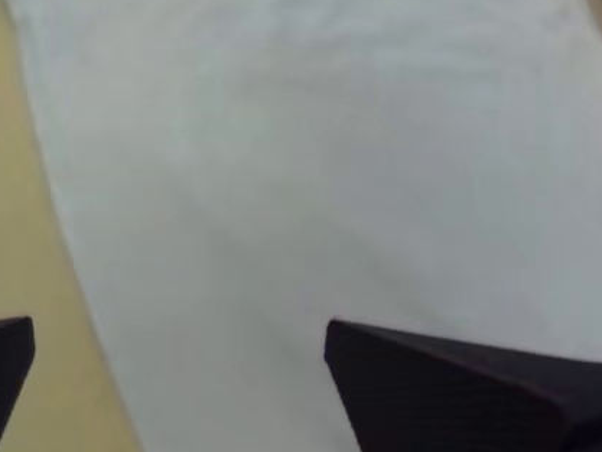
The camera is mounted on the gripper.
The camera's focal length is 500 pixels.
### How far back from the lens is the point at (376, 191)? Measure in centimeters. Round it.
33

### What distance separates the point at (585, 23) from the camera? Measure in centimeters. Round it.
51

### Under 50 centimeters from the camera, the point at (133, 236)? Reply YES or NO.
YES

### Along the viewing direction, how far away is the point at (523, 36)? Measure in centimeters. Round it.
45

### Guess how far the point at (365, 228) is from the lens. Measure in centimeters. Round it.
32

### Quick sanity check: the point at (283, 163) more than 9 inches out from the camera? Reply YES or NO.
YES

